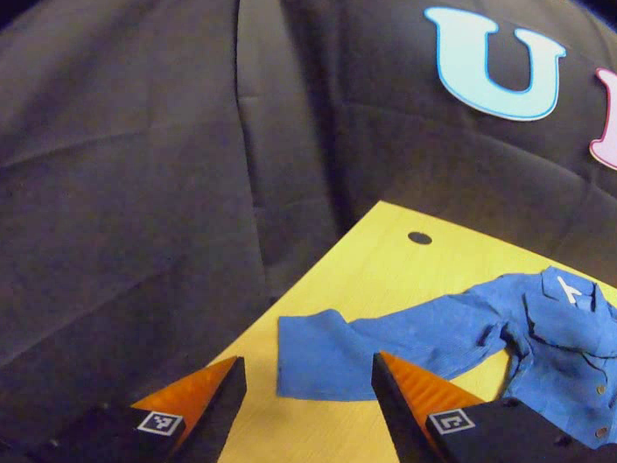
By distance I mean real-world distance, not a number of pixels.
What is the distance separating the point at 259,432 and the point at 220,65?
2.619 feet

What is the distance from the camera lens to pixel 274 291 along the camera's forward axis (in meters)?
0.92

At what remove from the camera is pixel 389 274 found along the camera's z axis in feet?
1.53

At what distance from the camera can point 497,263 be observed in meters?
0.51

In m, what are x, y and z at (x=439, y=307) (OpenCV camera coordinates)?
(0.204, 0.129, 0.383)

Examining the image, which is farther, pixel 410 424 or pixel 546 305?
pixel 546 305

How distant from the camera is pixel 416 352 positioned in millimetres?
310

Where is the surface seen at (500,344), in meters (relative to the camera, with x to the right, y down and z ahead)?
(0.281, 0.177, 0.305)

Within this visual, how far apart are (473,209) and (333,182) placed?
1.314ft

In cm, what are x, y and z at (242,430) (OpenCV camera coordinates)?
(-6.7, 22.4, 20.9)

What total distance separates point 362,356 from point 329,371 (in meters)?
0.05

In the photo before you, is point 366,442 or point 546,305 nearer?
point 366,442

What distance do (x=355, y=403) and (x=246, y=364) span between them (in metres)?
0.14

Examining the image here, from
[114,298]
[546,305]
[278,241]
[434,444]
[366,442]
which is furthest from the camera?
[278,241]

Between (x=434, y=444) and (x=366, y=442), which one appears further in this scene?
(x=366, y=442)

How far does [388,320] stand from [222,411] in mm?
312

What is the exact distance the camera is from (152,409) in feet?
0.24

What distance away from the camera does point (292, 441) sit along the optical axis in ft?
0.65

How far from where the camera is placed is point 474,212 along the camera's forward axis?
2.016 ft

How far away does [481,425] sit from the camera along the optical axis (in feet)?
0.18

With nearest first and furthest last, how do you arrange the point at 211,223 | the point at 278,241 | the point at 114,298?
1. the point at 114,298
2. the point at 211,223
3. the point at 278,241

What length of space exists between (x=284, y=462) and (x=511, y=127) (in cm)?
75.1

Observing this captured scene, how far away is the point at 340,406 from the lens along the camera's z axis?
0.24 meters
